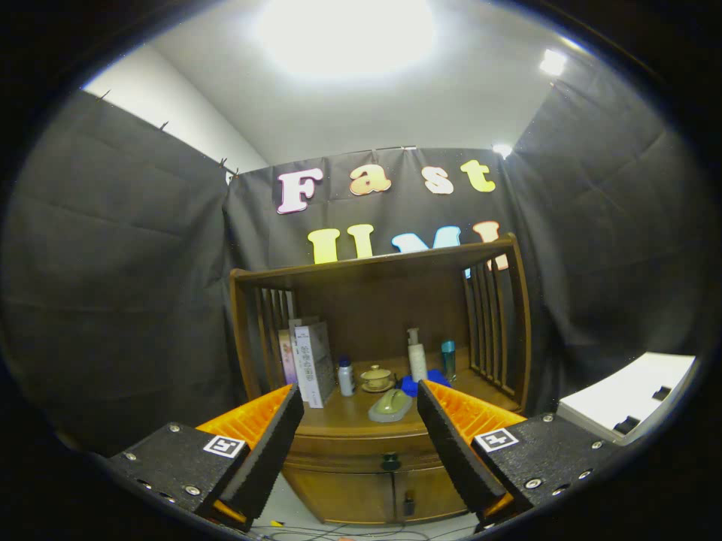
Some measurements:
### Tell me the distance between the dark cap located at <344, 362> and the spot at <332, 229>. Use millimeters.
830 millimeters

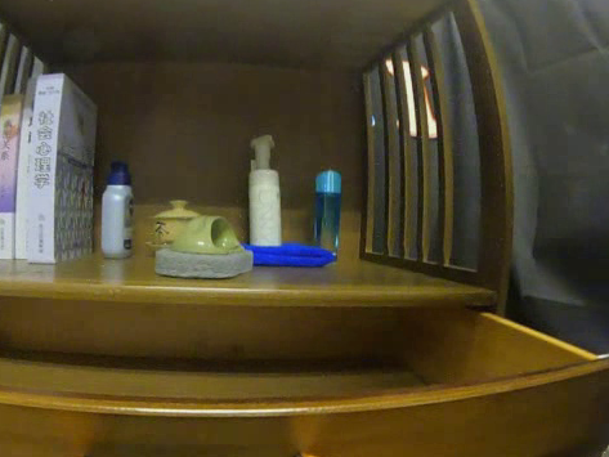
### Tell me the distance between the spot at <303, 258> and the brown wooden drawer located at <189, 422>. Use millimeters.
388 millimeters

